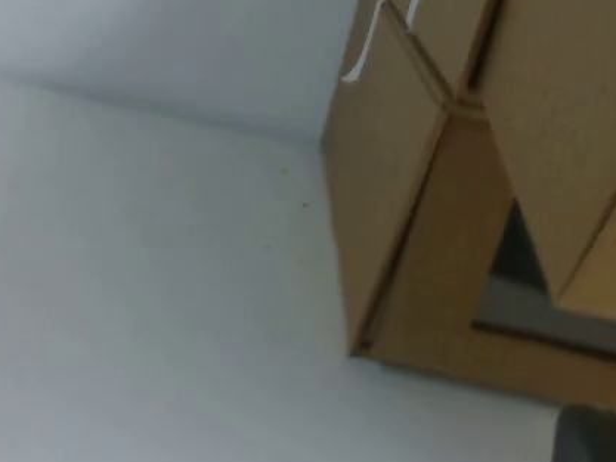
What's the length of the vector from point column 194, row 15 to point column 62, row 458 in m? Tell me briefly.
0.362 meters
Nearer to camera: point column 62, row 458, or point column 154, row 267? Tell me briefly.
Looks like point column 62, row 458.
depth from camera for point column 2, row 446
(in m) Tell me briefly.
It's about 0.300 meters away.
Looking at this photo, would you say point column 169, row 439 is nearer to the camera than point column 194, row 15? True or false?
true
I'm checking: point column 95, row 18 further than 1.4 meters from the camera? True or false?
false
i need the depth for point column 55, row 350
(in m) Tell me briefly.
0.357 meters or so.
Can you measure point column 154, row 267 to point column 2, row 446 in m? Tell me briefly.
About 0.153 meters apart.
